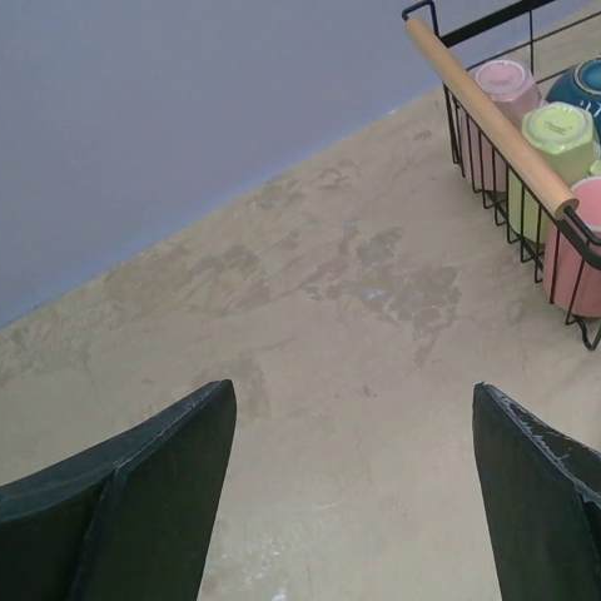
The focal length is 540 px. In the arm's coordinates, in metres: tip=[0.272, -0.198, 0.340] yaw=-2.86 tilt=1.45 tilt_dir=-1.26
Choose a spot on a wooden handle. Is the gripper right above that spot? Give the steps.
Wooden handle: at (550, 190)
Spot straight below the gripper: (460, 574)
Error right in the picture ≈ 0.091 m
Error up in the picture ≈ 0.187 m
Picture right, in the arm's axes = (cos(yaw), sin(yaw)) = (cos(-2.86), sin(-2.86)) = (-0.961, -0.278)
Picture up, in the arm's axes = (-sin(yaw), cos(yaw)) = (0.278, -0.961)
Move = error right × picture right + error up × picture up = 0.091 × (-0.961, -0.278) + 0.187 × (0.278, -0.961) = (-0.035, -0.205) m
Target = tip + move = (0.272, -0.198) + (-0.035, -0.205) = (0.237, -0.403) m
Distance to move = √((-0.035)² + (-0.205)²) = 0.208 m
Lined up (within 0.02 m)? 0.208 ≥ 0.02, so no
